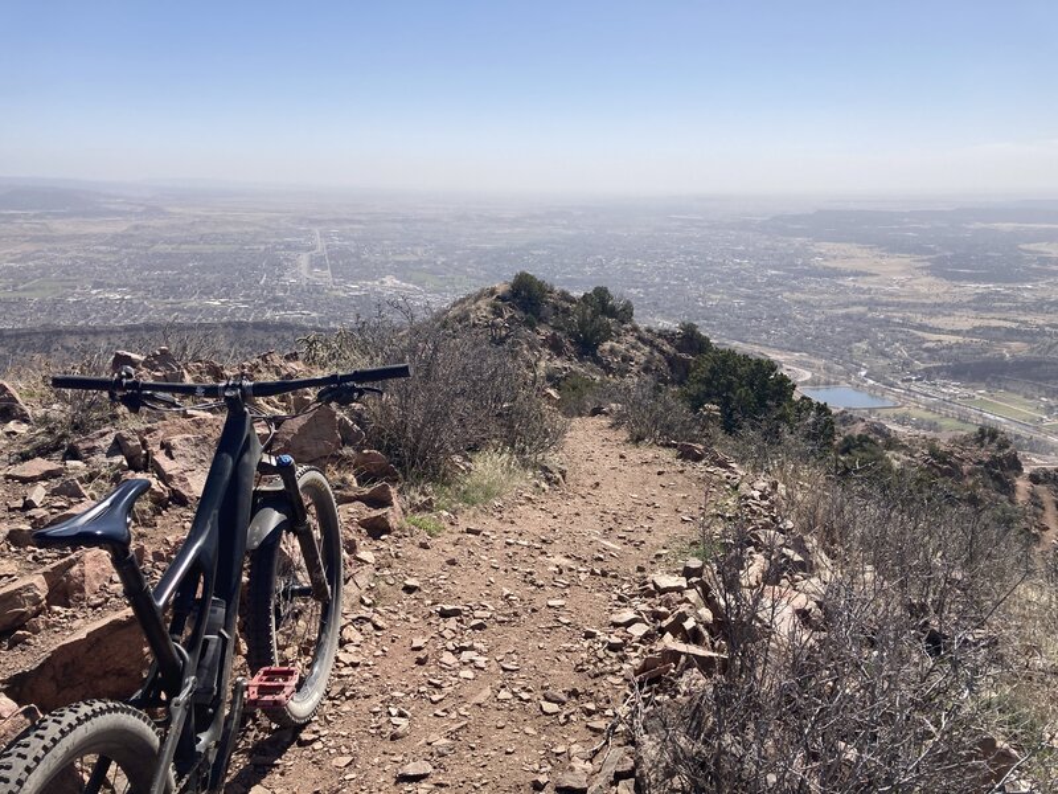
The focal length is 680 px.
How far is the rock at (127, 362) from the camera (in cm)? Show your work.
Edges: (110, 361), (144, 361)
Physical size ≈ 33.5 cm
Size in pixels = 144 − 110 = 34 px
Depth = focal length × physical size ÷ size in pixels = 680 × 33.5 ÷ 34 = 670.0 cm
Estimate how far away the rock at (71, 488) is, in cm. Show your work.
Edges: (51, 489), (87, 495)
Physical size ≈ 23.2 cm
Size in pixels = √((87 − 51)² + (495 − 489)²) = 36 px
Depth = focal length × physical size ÷ size in pixels = 680 × 23.2 ÷ 36 = 438.2 cm
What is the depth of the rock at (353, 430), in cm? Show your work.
Edges: (345, 414), (345, 446)
Physical size ≈ 28.5 cm
Size in pixels = 446 − 414 = 32 px
Depth = focal length × physical size ÷ size in pixels = 680 × 28.5 ÷ 32 = 605.6 cm
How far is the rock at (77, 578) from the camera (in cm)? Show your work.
Edges: (47, 588), (112, 566)
Physical size ≈ 34.6 cm
Size in pixels = √((112 − 47)² + (588 − 566)²) = 69 px
Depth = focal length × physical size ÷ size in pixels = 680 × 34.6 ÷ 69 = 341.0 cm
